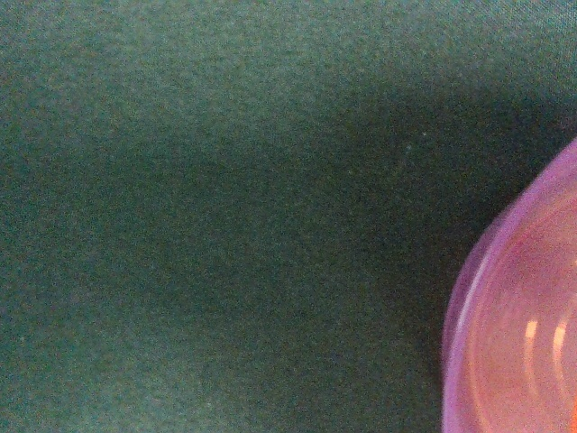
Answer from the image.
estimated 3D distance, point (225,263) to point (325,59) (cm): 5
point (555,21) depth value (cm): 13
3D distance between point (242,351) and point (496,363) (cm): 6
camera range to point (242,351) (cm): 13
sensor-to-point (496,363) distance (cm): 13
